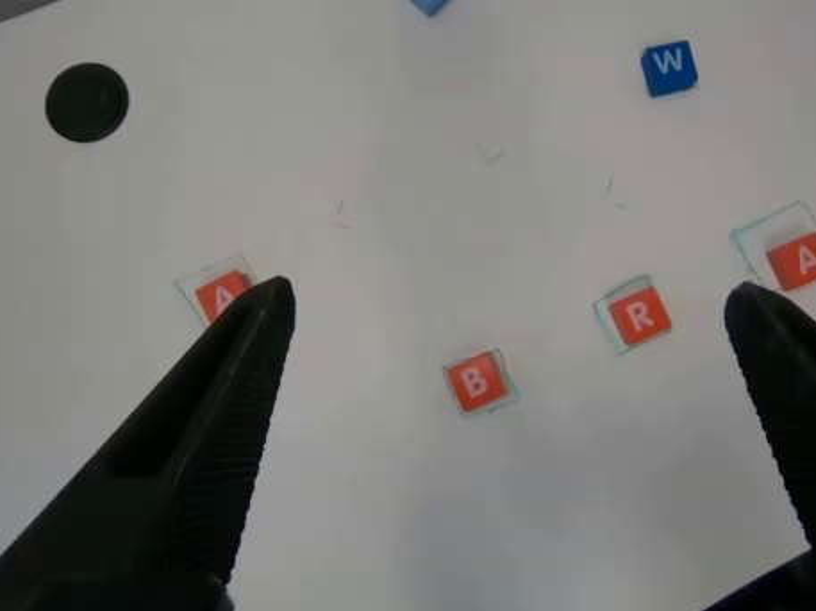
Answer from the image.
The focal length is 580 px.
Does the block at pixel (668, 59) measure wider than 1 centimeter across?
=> Yes.
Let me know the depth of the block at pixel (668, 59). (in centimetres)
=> 39.0
